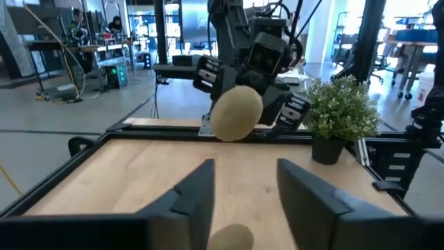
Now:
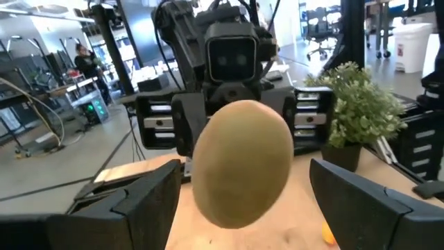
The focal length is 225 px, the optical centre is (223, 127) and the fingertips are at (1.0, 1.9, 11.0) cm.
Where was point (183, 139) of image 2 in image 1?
[215, 91]
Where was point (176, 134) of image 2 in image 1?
[213, 86]
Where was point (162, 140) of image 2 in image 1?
[204, 85]
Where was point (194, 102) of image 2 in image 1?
[231, 73]
